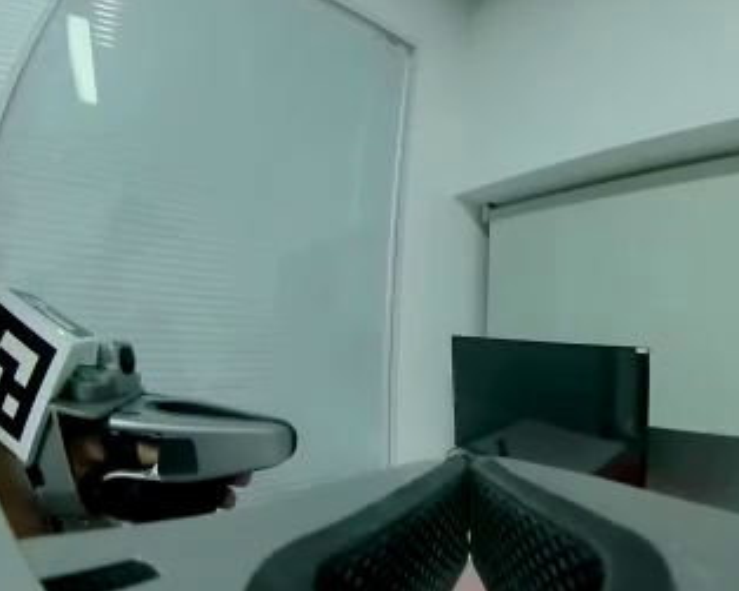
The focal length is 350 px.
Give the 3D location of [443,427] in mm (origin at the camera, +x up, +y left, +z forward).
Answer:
(-535, -281, 1365)

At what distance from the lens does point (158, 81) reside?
90.4 centimetres

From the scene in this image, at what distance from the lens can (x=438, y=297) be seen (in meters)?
1.38

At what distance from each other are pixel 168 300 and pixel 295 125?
2.151 feet

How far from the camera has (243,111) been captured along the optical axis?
3.408ft

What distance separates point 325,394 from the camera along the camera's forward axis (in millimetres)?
1157

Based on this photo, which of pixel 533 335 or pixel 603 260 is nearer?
pixel 603 260

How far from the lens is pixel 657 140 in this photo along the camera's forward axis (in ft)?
2.42

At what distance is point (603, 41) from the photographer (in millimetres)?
880

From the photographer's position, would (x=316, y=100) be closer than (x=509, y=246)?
Yes

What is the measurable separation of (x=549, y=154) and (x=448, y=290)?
65.8cm

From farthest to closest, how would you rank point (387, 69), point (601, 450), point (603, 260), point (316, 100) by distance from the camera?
1. point (387, 69)
2. point (316, 100)
3. point (603, 260)
4. point (601, 450)

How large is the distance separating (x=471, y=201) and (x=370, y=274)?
1.866 ft

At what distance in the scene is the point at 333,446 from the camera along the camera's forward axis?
1.16 meters

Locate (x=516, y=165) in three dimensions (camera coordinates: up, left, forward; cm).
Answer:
(48.1, -52.3, 117.0)

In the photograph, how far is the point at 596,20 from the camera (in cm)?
90.3

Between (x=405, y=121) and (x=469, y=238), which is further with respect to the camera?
(x=469, y=238)

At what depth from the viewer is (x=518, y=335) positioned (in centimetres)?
128.9

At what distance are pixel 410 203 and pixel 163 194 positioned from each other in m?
0.82

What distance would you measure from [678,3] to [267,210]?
1.49 m

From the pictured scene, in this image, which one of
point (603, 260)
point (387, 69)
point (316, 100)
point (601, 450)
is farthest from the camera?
point (387, 69)

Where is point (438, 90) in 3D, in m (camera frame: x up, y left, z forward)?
(0.913, -0.272, 1.419)

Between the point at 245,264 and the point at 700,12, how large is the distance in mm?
1595
